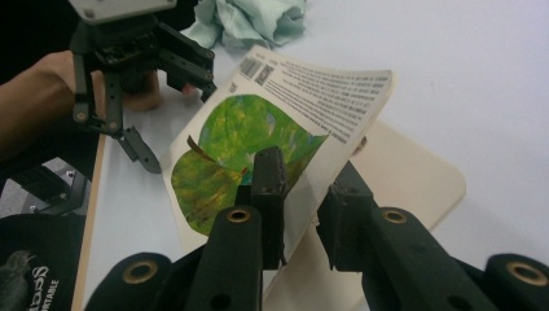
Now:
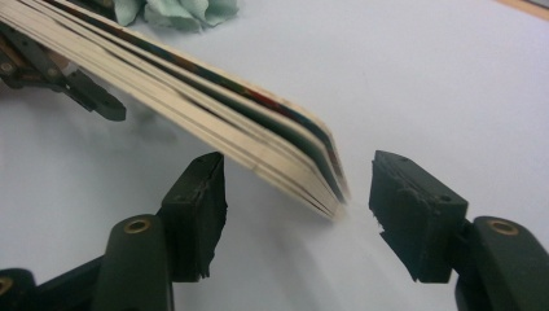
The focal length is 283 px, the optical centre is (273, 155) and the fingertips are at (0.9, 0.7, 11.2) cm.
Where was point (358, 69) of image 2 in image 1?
[425, 79]
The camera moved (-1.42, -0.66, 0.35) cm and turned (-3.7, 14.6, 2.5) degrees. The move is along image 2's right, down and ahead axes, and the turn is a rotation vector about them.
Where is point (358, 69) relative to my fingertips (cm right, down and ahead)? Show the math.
Match in image 1: (425, 79)
Lens distortion: small, but the shift is too small to rely on once the turn is undone
Depth by eye ≈ 25.7 cm
Right of the camera = (x - centre x) × depth / focal length = (358 - 273) × 25.7 / 283 = 7.7 cm
Down from the camera = (y - centre y) × depth / focal length = (69 - 155) × 25.7 / 283 = -7.8 cm
From the fingertips = (right, down, depth) - fingertips = (7.7, -7.8, 25.7) - (0.9, 0.7, 11.2) = (6.8, -8.5, 14.5) cm
If I closed now, would that point be between the fingertips? no
